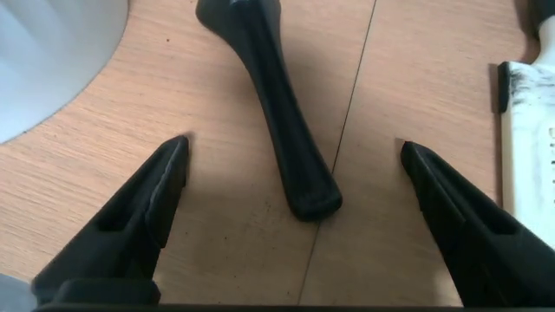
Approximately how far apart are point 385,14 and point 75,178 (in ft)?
0.627

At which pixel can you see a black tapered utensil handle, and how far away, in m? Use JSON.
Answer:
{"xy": [277, 103], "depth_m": 0.138}

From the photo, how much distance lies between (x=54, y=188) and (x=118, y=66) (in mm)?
71

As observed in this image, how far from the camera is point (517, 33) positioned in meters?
0.162

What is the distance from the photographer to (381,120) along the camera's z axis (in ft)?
0.487

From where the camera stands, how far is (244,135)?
0.146m

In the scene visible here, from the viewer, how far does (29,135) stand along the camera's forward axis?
0.476 ft

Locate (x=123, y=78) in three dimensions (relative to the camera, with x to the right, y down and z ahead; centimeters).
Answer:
(-8.3, -4.2, 15.4)

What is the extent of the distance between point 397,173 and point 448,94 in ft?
0.180

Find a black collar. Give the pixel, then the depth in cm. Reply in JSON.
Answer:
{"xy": [504, 87], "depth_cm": 14.5}

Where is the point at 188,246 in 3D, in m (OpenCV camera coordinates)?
(-0.040, 0.042, 0.130)

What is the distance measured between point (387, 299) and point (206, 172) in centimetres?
10.1

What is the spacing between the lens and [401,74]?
15.5 cm

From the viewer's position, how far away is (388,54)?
0.159 meters

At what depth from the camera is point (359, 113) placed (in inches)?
5.89

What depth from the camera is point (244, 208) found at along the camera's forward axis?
13.6 cm
